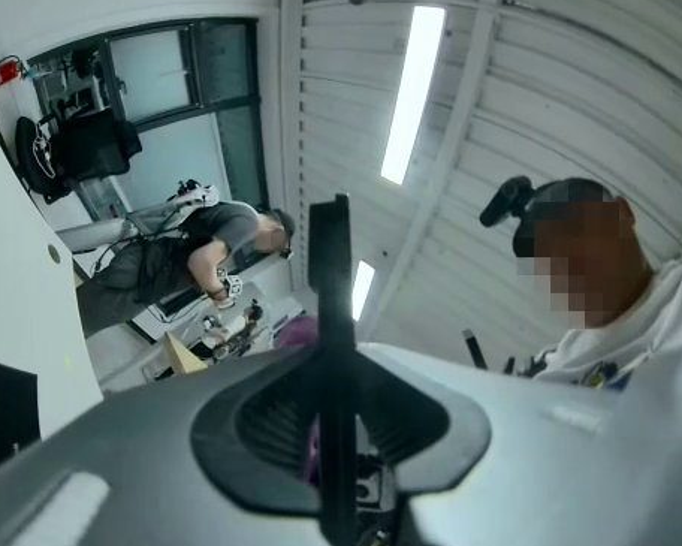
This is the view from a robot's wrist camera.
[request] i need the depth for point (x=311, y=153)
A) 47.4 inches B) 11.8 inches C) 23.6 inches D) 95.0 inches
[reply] D
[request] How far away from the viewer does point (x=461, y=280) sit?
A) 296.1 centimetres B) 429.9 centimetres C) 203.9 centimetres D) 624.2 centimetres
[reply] C
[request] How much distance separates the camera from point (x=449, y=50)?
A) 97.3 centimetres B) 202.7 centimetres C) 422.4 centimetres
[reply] A
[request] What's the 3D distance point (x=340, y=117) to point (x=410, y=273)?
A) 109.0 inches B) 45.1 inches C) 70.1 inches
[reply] C
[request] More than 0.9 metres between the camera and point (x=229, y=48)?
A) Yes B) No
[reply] A
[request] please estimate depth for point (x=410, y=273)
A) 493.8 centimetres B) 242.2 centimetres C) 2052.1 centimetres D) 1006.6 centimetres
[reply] B
